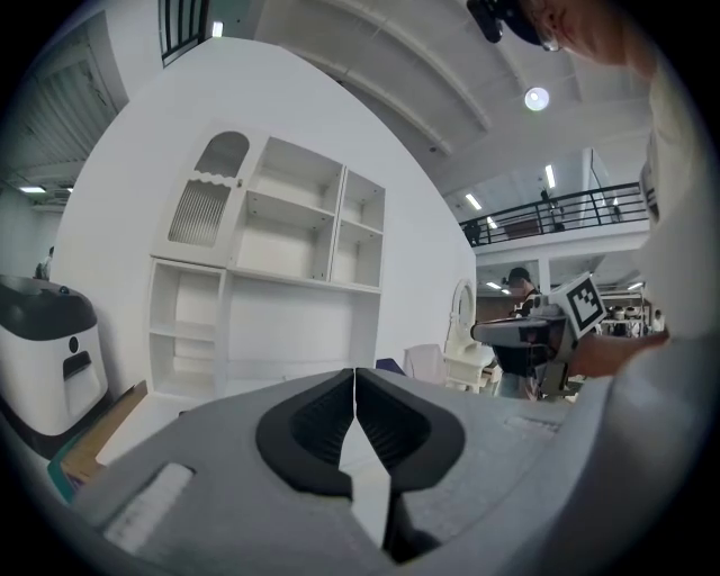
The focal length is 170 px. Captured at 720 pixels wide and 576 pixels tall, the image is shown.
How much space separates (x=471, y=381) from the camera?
1227 millimetres

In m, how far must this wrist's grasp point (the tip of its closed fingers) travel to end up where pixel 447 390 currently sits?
0.055

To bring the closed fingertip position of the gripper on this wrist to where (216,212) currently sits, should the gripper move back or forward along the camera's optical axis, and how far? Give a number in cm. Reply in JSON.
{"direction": "forward", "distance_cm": 37.8}

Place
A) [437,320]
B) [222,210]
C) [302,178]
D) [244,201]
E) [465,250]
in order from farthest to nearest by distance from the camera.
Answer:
[465,250]
[437,320]
[302,178]
[244,201]
[222,210]

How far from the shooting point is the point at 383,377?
0.087m

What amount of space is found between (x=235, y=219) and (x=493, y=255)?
15.895ft

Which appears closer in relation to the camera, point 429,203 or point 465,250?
point 429,203

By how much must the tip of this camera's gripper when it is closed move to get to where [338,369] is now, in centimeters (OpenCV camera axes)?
(-12.5, 46.1, 85.0)

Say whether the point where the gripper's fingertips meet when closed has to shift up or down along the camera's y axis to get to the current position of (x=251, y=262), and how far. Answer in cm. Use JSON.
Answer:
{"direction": "up", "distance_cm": 16.3}

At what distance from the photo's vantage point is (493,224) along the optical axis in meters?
3.789

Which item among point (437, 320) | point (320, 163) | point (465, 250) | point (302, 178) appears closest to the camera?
point (320, 163)

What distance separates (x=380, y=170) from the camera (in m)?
1.275

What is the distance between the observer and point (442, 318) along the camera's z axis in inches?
64.17

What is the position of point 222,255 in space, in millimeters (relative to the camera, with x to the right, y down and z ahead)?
(-472, -101, 497)

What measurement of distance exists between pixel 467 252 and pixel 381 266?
1873 millimetres

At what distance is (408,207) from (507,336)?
1.500m

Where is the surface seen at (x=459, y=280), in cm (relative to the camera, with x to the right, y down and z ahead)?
(124.2, -5.0, 188.2)

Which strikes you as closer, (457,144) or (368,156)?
(368,156)

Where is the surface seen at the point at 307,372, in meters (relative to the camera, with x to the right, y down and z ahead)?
(-0.277, 0.493, 0.864)

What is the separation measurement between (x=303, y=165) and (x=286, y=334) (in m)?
0.921

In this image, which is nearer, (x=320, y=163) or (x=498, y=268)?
(x=320, y=163)

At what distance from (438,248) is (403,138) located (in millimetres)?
4123

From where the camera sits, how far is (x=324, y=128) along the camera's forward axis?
3.275ft

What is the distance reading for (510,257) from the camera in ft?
10.350

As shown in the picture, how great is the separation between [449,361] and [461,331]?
20.65 inches

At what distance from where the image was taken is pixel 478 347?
1813mm

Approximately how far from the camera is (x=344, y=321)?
1022 mm
